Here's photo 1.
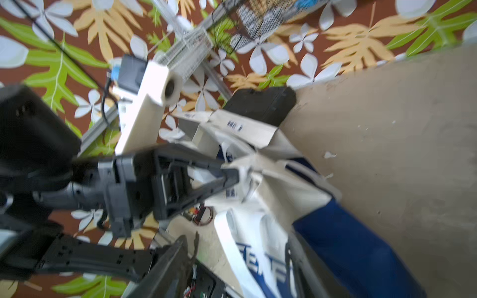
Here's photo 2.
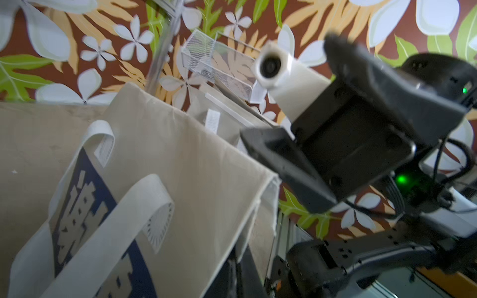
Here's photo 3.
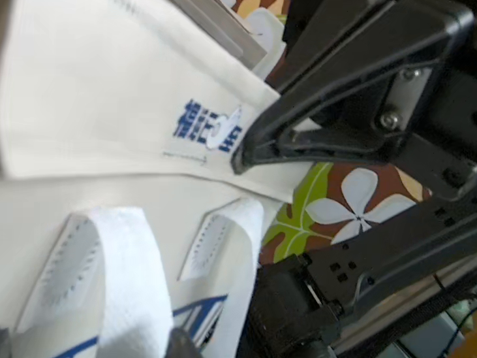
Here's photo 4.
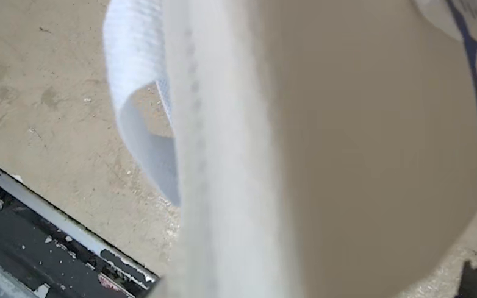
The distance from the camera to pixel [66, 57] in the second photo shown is 472 mm.
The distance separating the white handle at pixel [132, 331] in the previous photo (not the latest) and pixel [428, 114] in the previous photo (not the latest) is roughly 159 mm.
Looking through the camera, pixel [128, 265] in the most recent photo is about 364 mm away.
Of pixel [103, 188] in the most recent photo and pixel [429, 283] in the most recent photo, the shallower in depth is pixel [429, 283] in the most recent photo.
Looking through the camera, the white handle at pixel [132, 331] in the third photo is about 99 mm away.
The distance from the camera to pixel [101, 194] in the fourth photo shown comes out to 382 mm.
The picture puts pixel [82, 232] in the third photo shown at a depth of 96 mm.
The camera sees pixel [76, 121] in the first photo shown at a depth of 533 mm.
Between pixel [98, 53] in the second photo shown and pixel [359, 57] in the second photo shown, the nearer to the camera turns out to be pixel [359, 57] in the second photo shown.
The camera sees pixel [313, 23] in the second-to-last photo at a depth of 188 mm.
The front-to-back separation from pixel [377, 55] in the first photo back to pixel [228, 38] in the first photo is 170 mm.
